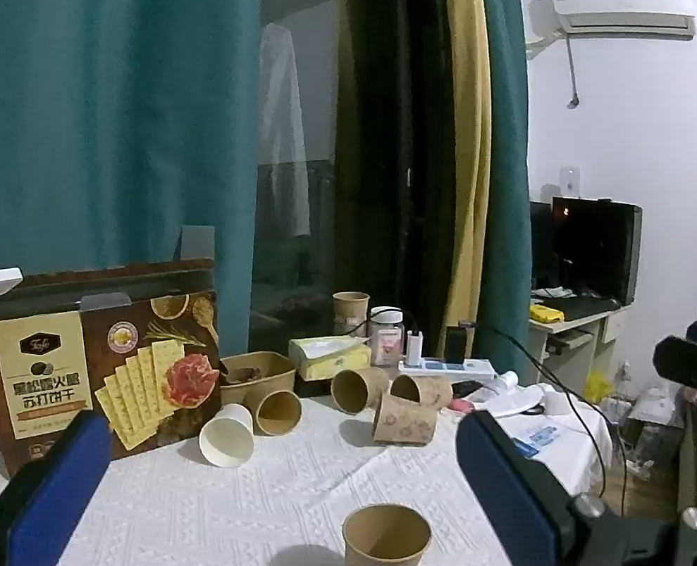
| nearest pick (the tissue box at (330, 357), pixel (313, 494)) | Pixel (313, 494) |
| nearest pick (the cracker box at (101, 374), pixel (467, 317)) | The cracker box at (101, 374) |
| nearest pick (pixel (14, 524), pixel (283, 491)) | Pixel (14, 524) |
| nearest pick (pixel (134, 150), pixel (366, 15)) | Pixel (134, 150) |
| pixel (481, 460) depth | 9.9 centimetres |
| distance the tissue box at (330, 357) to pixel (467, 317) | 68.0 centimetres |
